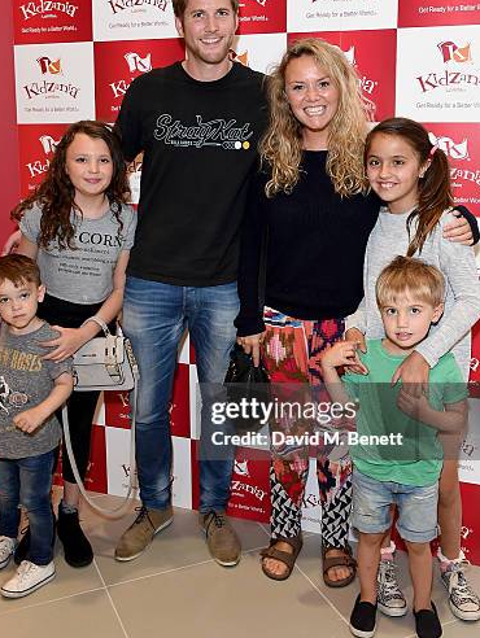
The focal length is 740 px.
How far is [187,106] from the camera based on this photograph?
2.30 m

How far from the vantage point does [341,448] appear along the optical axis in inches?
92.9

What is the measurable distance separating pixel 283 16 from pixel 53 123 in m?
0.97

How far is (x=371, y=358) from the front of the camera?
2031mm

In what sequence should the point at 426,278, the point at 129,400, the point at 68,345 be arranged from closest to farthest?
1. the point at 426,278
2. the point at 68,345
3. the point at 129,400

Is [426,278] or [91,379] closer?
[426,278]

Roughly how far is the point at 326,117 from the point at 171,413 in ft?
4.52

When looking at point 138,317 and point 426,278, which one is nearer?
point 426,278

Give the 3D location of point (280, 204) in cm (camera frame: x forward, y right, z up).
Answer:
(217, 12, 34)

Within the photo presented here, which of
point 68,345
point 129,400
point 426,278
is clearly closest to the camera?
point 426,278

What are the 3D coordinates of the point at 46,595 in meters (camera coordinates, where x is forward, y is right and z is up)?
(2.38, -0.62, -0.89)

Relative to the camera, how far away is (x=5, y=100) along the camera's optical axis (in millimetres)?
2893

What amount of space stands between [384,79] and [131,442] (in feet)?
4.99

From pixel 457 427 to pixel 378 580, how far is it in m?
0.61

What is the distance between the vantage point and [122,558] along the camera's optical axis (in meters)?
2.58

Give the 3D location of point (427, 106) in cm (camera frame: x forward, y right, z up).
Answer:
(237, 61, 69)

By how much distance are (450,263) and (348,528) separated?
1.02m

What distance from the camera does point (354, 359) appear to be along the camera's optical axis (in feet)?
6.73

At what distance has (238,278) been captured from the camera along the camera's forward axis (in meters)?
2.34

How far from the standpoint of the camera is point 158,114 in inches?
91.5

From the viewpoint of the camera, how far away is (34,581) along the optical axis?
2.40 meters

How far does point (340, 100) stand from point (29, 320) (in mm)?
1139
